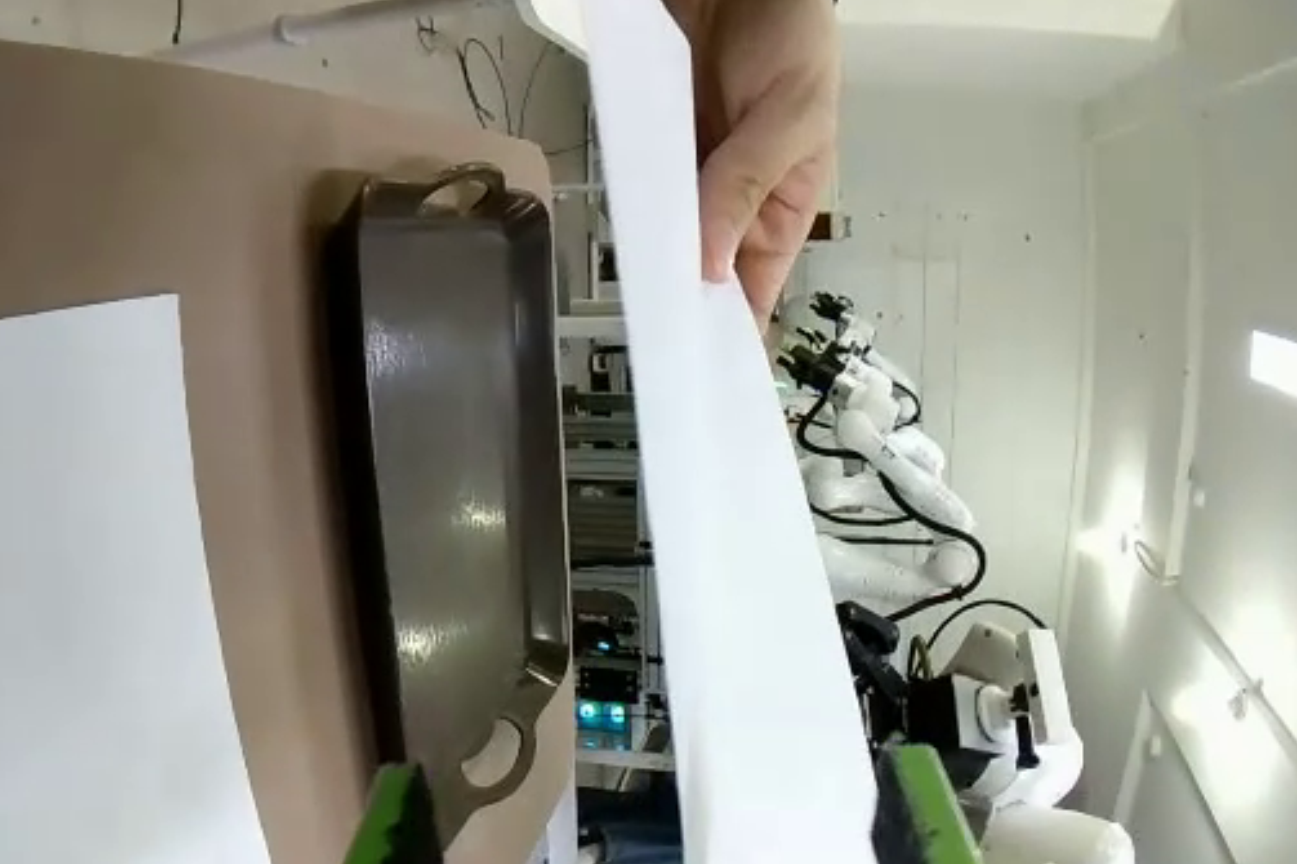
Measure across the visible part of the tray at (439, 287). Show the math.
Actual size ≈ 39.7 cm
Opposite edges: (432, 183), (474, 811)
Size in the image = √((474 - 432)² + (811 - 183)²) = 629 px
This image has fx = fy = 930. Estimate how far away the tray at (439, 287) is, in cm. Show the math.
Depth = focal length × actual size / size in the image = 930 × 39.7 / 629 = 58.7 cm
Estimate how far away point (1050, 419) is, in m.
4.265
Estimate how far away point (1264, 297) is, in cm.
240.5
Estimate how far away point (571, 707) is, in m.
0.910
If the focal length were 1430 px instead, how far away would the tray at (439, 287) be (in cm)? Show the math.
Depth = focal length × actual size / size in the image = 1430 × 39.7 / 629 = 90.3 cm
